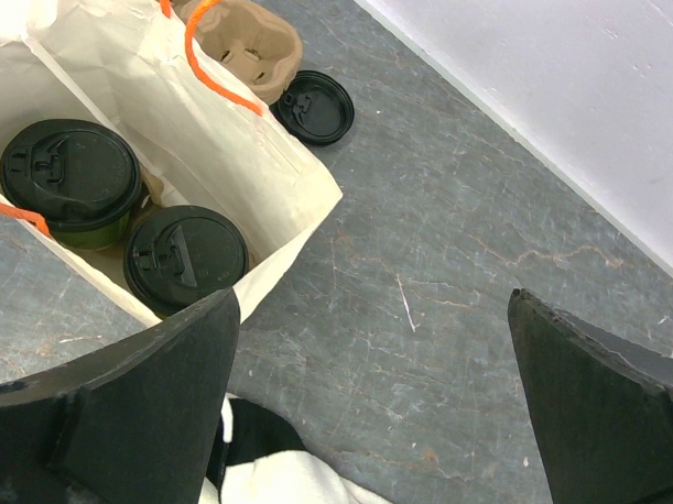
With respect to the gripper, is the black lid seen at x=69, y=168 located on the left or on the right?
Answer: That's left.
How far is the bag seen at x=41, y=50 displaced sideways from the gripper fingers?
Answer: It's 7.9 inches to the left.
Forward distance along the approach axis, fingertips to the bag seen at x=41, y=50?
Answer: The bag seen at x=41, y=50 is 7.4 inches ahead.
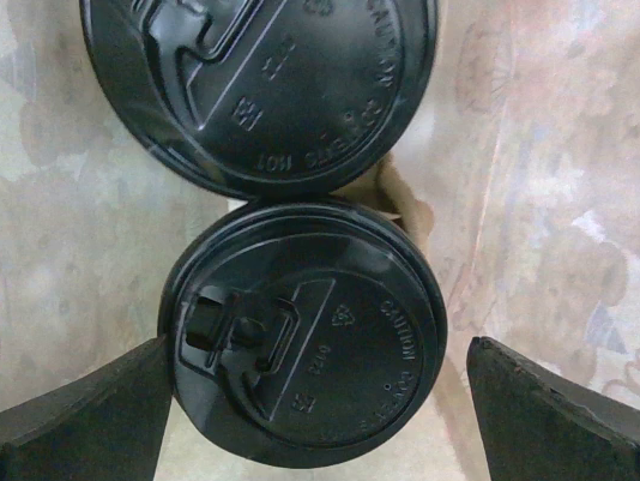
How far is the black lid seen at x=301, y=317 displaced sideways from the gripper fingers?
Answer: It's 0.2 inches to the left.
